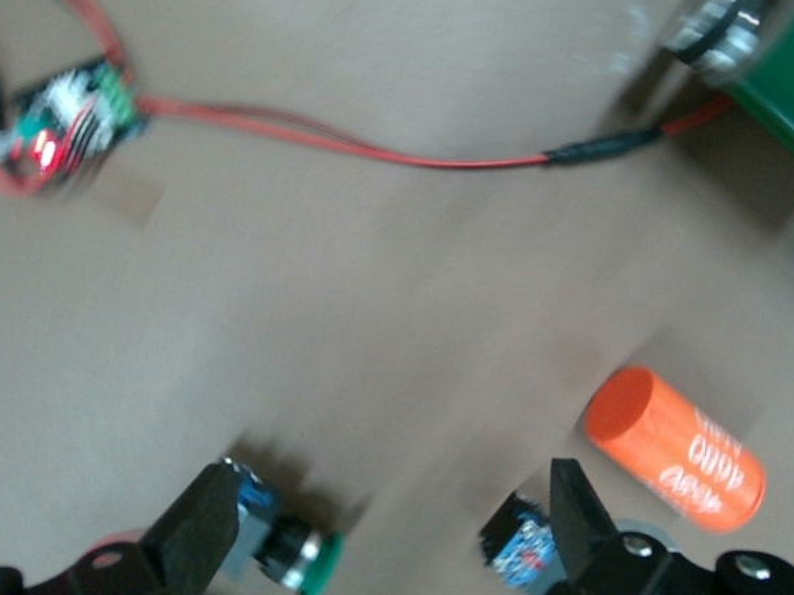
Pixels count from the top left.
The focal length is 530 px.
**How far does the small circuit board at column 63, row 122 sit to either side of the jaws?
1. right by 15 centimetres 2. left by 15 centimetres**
2

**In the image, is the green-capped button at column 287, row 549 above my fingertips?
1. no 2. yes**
1

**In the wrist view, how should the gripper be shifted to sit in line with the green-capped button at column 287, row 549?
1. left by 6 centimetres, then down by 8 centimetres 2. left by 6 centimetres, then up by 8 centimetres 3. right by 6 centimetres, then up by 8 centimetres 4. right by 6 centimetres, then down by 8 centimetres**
1

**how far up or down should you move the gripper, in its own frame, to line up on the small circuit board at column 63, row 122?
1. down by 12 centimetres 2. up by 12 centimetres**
2

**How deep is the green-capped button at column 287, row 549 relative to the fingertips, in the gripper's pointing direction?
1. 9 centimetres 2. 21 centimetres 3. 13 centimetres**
1

